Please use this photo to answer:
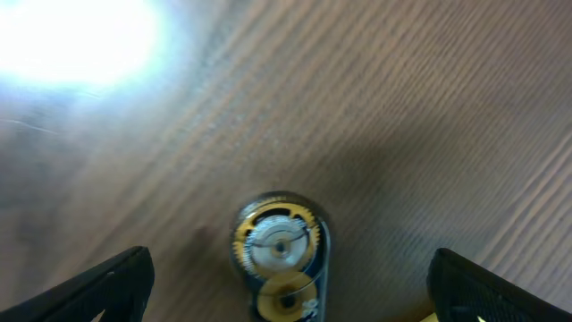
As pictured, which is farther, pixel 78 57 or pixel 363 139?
pixel 363 139

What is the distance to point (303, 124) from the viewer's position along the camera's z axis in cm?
13.8

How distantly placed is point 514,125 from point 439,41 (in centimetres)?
6.9

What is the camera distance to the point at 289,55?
5.15 inches

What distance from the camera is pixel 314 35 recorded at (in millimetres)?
131

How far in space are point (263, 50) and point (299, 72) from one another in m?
0.019

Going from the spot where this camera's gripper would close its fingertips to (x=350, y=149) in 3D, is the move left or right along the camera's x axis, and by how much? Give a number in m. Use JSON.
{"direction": "right", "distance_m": 0.032}

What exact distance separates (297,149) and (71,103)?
0.097 m

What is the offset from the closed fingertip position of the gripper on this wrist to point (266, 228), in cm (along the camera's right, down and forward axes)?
(-0.9, -0.3, 3.9)

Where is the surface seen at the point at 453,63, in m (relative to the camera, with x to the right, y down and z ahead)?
(0.085, -0.050, 0.148)

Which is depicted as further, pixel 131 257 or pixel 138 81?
pixel 138 81

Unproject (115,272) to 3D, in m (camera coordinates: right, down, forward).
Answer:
(-0.047, 0.030, 0.078)

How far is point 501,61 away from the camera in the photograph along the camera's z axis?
15.4cm

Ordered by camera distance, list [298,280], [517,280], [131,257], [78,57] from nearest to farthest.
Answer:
[131,257], [78,57], [298,280], [517,280]

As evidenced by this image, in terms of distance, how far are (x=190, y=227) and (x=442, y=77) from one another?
14.6 centimetres

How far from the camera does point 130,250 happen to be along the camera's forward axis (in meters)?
0.088

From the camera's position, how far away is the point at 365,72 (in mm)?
140

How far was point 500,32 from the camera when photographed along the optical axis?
0.494 ft

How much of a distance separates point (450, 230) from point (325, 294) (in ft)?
0.268

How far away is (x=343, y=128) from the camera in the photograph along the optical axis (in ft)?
0.468

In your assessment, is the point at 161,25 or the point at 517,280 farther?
the point at 517,280

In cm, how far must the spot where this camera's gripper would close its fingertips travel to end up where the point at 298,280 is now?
5.2

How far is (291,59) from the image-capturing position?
0.431 ft

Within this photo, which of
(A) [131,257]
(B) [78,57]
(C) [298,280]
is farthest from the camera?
(C) [298,280]

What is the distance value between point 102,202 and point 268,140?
7.8 centimetres

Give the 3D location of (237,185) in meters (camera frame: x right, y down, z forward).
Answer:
(-0.024, 0.011, 0.137)

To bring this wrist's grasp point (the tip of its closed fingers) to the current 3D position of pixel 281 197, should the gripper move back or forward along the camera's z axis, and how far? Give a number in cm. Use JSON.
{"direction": "forward", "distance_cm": 4.7}
